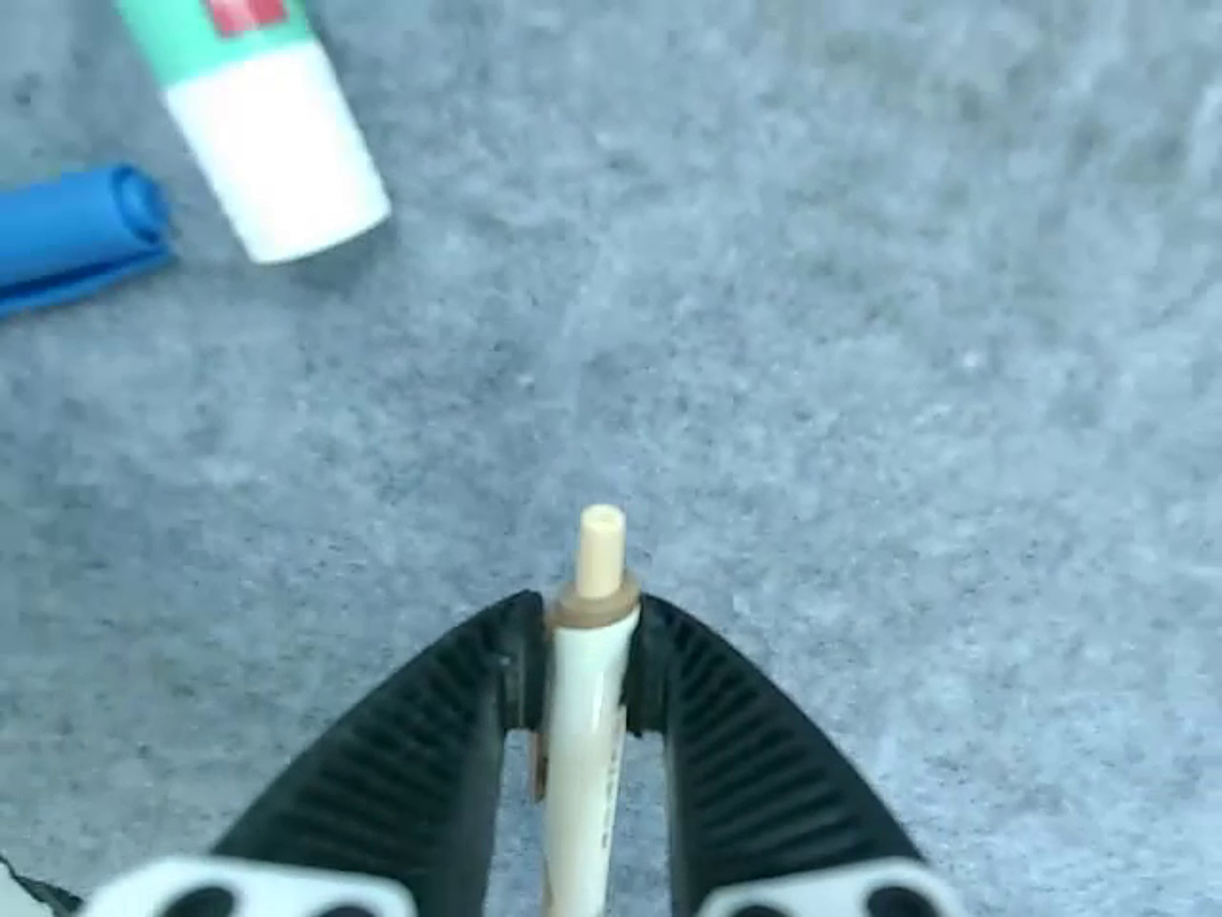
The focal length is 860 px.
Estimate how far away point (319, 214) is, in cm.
11.4
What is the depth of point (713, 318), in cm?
13.6
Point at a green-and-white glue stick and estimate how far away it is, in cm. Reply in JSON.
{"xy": [260, 106], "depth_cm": 10.6}
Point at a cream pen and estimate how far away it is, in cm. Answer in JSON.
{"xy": [596, 574], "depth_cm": 11.9}
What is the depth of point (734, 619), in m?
0.166
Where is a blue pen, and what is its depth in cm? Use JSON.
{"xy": [69, 228], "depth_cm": 12.1}
